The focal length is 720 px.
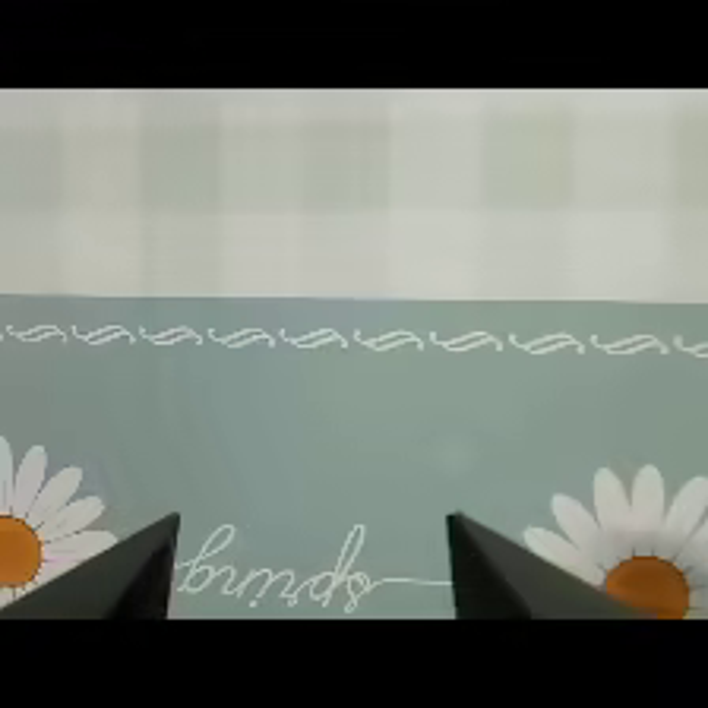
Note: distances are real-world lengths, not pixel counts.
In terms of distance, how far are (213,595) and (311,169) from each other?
0.213 metres

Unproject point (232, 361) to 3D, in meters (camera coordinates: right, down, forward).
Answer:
(-0.037, -0.016, 0.350)

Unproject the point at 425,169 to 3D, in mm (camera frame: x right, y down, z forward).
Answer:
(53, -102, 327)

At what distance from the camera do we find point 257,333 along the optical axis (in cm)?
34.7

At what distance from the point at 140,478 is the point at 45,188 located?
0.150 metres

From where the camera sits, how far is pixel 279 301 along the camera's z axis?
344 millimetres

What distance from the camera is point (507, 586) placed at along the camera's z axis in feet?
0.506

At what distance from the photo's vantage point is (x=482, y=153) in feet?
1.057

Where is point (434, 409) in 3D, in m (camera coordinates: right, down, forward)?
(0.059, 0.007, 0.339)

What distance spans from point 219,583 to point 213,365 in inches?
4.31

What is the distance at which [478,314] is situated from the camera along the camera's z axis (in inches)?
13.03

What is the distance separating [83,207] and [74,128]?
37 millimetres

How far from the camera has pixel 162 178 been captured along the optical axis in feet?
1.130

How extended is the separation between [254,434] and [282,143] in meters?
0.137

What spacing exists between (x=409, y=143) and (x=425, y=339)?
0.290 feet

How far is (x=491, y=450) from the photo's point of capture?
0.336m

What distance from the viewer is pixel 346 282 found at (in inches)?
13.31

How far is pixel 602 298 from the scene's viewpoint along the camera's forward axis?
12.68 inches
